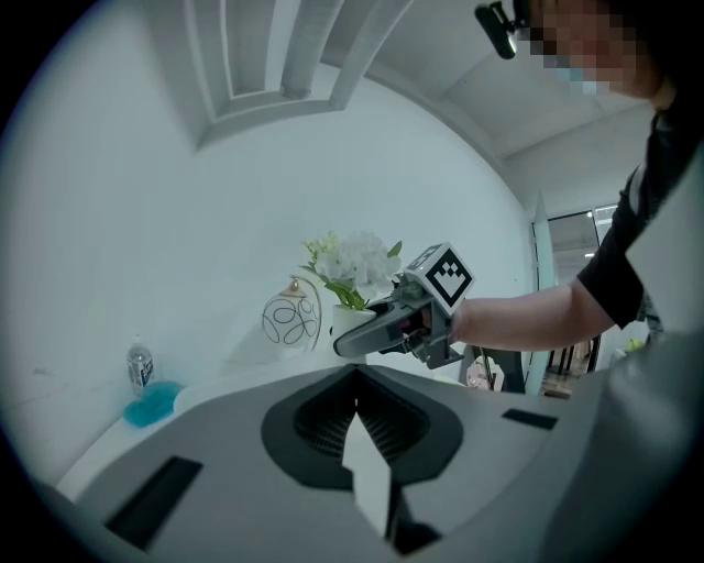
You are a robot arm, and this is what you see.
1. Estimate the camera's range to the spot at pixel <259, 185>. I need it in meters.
0.464 m or so.
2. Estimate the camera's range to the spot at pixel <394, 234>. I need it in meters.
0.644 m or so.
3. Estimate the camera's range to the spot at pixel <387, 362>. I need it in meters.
0.611 m or so.
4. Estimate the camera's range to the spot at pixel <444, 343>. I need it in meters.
0.211 m or so.
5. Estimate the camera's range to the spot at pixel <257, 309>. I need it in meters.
0.454 m or so.
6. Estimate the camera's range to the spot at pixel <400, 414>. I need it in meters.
0.060 m or so.
